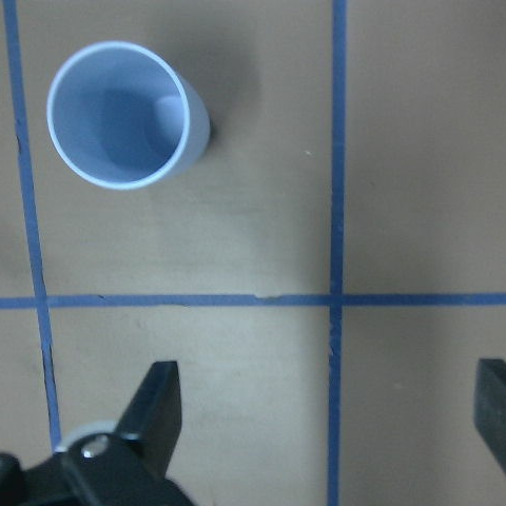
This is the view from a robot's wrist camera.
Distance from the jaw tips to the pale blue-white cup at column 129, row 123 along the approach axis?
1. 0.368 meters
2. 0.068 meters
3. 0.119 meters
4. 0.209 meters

4

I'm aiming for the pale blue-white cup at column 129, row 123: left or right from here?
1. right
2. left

2

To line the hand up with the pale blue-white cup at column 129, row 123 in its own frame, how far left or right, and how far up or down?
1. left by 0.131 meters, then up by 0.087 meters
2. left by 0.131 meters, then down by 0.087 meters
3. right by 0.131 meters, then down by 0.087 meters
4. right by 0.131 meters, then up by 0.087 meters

1

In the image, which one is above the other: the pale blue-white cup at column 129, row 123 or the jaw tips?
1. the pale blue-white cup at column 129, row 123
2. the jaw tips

1

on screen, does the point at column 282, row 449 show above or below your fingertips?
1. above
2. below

2

